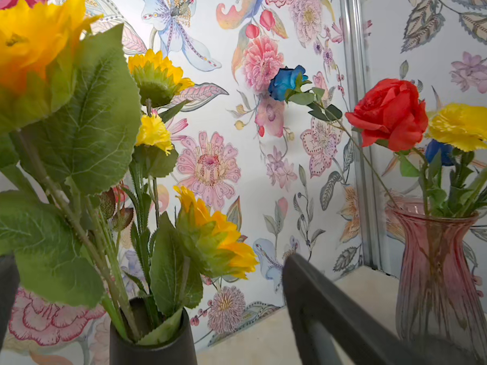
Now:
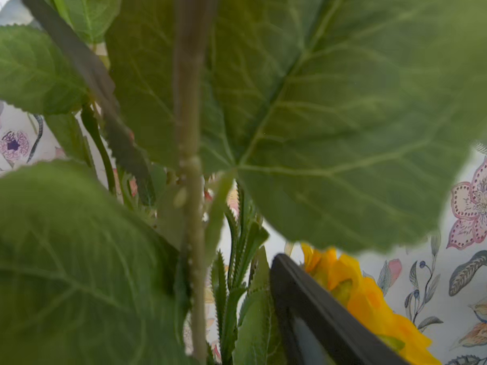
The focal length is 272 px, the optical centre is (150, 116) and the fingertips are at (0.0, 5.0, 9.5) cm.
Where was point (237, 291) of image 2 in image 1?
[145, 237]
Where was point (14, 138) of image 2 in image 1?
out of view
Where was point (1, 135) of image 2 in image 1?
out of view
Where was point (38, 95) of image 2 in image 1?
out of view
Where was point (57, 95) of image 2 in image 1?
[4, 156]
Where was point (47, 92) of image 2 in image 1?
out of view
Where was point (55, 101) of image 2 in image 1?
[4, 158]
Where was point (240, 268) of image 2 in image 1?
[143, 223]
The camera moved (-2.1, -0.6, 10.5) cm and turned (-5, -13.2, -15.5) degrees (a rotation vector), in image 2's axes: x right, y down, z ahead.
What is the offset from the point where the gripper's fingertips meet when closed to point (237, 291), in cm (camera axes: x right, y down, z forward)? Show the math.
Match in image 1: (145, 237)
Lens distortion: small
Corrected for the turn = (145, 237) rotated by (5, 13.2, 15.5) degrees = (178, 213)
Disparity in y = 213 - 291 = -78 px
Pixels from centre = 213 - 116 = 97 px
Depth = (focal length * move down - pixels from centre * move ahead) / disparity = (272 * (-0.6) - 97 * 10.5) / (-78) = (-163.2 - 1018.5) / (-78) = -1181.7 / (-78) = 15.2 cm
Right of the camera: about 4.9 cm
Down from the camera: about 9.2 cm
Offset = (right, down, depth) - fingertips = (4.9, 9.2, 15.2) - (0.0, 5.0, 9.5) = (4.9, 4.2, 5.7) cm
If I closed now, would that point be between the fingertips? no
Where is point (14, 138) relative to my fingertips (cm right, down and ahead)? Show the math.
Match in image 1: out of view, so can't triangulate
Depth: about 29.8 cm
Right of the camera: about -14.9 cm
Down from the camera: about 2.2 cm
Offset = (right, down, depth) - fingertips = (-14.9, 2.2, 29.8) - (0.0, 5.0, 9.5) = (-14.9, -2.8, 20.3) cm
If I closed now, would that point be between the fingertips? no
